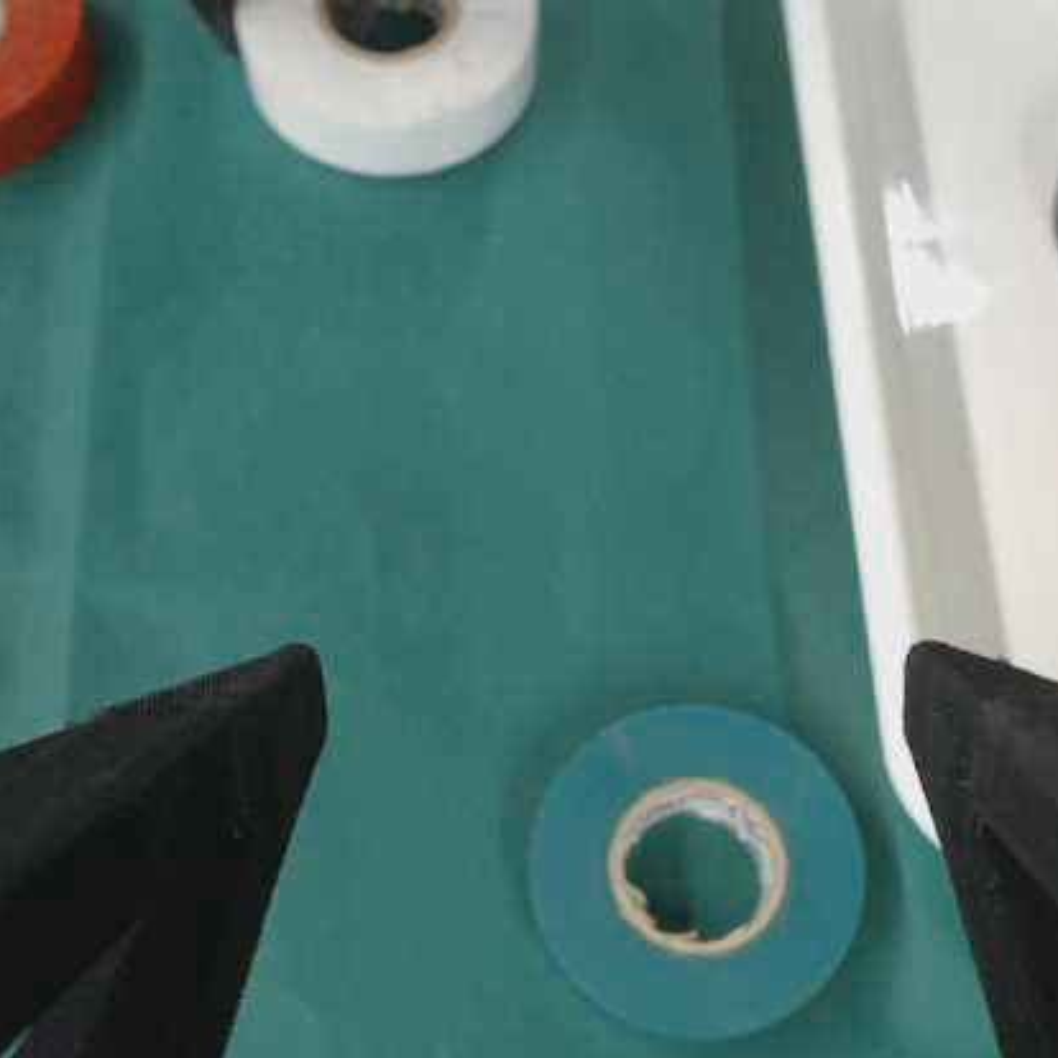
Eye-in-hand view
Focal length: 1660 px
Q: how wide the teal tape @ column 678, row 995 is?
A: 6.9 cm
Q: Okay, the white tape roll @ column 422, row 108 versus the teal tape @ column 678, row 995: which one's closer to the camera?
A: the teal tape
